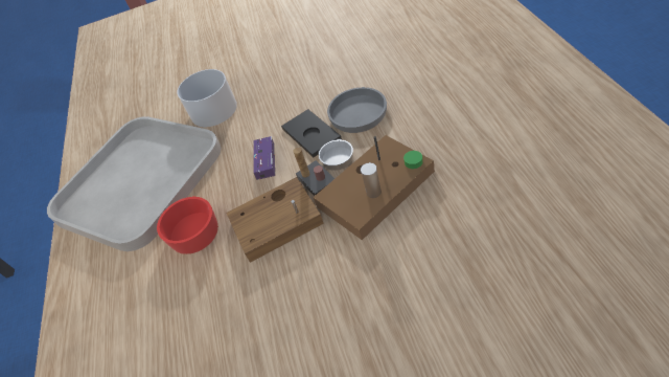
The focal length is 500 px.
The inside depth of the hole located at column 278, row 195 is 14 millimeters.
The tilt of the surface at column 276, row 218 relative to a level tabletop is 0 deg.
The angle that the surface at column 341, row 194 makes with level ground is 0 deg.
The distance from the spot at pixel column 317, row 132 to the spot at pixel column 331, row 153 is 67 millimeters.
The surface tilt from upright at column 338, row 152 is 88 deg.
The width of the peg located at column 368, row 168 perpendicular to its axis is 24 millimeters.
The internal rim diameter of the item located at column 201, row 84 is 97 millimeters.
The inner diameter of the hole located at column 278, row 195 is 25 millimeters.
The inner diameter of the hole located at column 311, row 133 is 32 millimeters.
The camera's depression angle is 48 deg.
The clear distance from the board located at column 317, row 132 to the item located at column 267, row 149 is 32 millimeters.
